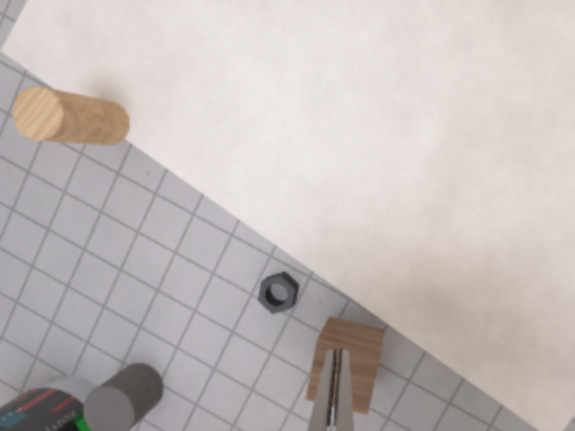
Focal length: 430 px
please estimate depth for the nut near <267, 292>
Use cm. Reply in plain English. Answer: It's 24.8 centimetres away.
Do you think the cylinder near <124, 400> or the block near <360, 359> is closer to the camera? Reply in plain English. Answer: That would be the block.
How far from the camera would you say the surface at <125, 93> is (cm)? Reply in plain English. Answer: Estimated at 26.3 centimetres.
